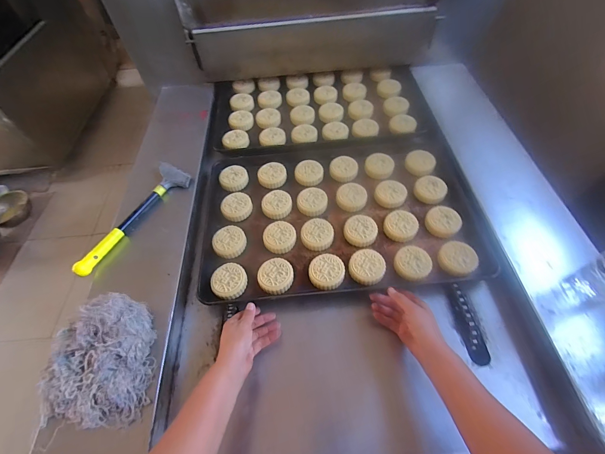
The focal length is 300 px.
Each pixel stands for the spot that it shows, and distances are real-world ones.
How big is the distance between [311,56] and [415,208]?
0.591 metres

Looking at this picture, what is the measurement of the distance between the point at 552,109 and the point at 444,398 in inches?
57.55

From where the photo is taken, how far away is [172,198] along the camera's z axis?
727 mm

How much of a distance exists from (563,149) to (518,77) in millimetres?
396

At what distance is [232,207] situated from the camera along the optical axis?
698 mm

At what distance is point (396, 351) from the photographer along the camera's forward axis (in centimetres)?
55.5

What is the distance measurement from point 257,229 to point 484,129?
664 mm

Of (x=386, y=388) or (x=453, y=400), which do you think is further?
(x=386, y=388)

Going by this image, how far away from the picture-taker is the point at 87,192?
2.100m

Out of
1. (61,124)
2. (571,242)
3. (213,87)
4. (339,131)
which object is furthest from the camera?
(61,124)

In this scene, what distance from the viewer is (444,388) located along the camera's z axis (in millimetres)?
433

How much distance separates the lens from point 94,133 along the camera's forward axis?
2.224 meters

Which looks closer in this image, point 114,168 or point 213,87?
point 213,87

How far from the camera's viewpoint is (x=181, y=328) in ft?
1.925

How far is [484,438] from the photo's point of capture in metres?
0.380

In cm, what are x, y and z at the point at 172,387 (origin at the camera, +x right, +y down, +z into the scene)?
(-23.2, 28.5, 52.9)

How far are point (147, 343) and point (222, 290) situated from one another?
0.495 feet

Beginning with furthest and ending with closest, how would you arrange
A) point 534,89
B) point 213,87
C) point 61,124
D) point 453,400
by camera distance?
point 61,124 > point 534,89 > point 213,87 > point 453,400

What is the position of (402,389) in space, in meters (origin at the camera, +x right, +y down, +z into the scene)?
(0.179, 0.289, 0.530)

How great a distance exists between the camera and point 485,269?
2.006 ft

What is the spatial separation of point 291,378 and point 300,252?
9.73 inches

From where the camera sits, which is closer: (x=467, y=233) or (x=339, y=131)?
(x=467, y=233)

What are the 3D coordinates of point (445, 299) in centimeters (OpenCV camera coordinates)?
(28.9, 14.6, 60.3)
